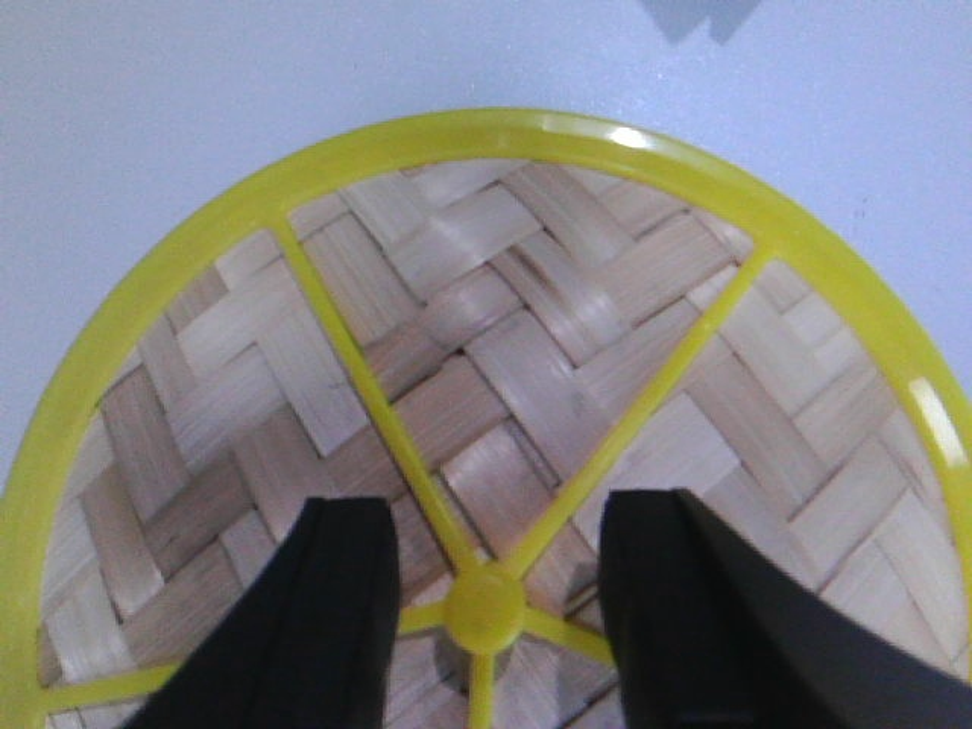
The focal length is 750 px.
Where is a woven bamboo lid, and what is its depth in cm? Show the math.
Position in the image: (477, 342)
Edge pixels: (82, 443), (922, 443)
Size in the image = 922 - 82 = 840 px
Actual size ≈ 17.2 cm
Distance = focal length · actual size / size in the image = 750 · 17.2 / 840 = 15.4 cm
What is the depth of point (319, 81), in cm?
33.2
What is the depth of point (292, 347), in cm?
15.4
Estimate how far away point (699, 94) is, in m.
0.325
